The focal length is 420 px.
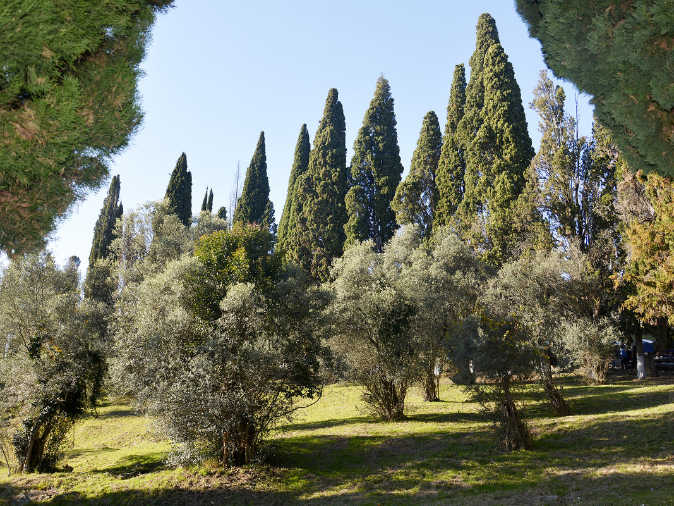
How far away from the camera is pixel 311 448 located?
48.4ft

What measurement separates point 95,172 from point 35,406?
42.0 ft

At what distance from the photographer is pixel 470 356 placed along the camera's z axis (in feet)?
40.1

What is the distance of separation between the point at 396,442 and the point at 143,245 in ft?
77.1

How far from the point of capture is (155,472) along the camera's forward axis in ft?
44.2

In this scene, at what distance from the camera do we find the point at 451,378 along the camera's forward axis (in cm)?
1240

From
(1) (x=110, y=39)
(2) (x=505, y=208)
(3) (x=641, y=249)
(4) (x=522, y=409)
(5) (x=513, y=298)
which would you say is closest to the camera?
(1) (x=110, y=39)

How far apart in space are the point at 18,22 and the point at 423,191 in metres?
32.4

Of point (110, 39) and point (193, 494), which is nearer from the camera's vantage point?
point (110, 39)

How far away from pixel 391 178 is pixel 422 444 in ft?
89.0

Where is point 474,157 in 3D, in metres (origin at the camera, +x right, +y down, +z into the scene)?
(9.69, -6.76, 29.36)

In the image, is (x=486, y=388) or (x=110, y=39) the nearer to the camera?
(x=110, y=39)

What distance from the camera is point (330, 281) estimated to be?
109 ft

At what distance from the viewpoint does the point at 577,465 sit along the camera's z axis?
10676 millimetres

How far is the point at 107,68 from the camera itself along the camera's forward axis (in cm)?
571

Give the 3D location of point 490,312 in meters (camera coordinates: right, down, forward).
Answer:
(8.26, 3.21, 22.33)

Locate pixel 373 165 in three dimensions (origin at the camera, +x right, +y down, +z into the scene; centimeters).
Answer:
(326, -789, 3761)

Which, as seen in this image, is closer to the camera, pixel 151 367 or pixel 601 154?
pixel 151 367

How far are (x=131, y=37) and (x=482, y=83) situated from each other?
1195 inches

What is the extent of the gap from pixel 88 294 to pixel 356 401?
71.7 feet

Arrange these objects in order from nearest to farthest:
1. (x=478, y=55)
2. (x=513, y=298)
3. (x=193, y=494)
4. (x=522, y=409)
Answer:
(x=193, y=494) → (x=522, y=409) → (x=513, y=298) → (x=478, y=55)

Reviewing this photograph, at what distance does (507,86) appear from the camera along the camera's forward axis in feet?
96.1

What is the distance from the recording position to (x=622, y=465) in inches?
406
